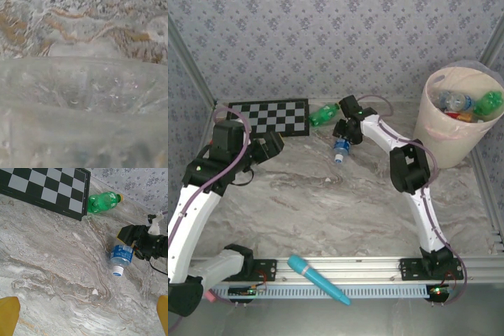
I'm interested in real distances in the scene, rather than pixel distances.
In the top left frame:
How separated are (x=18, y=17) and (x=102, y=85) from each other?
4.3 cm

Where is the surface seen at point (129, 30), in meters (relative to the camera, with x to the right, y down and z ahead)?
(0.016, -0.019, 0.115)

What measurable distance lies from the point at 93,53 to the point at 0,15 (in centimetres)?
4.2

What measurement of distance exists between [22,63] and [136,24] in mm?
48

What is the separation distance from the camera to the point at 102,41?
0.12 metres

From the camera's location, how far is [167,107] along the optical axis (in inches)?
4.29

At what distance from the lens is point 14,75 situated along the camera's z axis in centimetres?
13.0

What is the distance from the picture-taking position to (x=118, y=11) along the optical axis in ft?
0.38

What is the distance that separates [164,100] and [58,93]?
39 mm

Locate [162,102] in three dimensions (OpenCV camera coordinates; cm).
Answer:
(2.6, 0.6, 11.0)

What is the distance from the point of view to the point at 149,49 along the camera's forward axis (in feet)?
0.37

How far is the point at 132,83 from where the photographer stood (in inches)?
4.53

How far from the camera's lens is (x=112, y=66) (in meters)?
0.12

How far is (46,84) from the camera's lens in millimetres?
126

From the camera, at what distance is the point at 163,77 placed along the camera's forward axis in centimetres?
11.2

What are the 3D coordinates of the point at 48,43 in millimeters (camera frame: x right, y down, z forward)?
(-14, -16, 127)
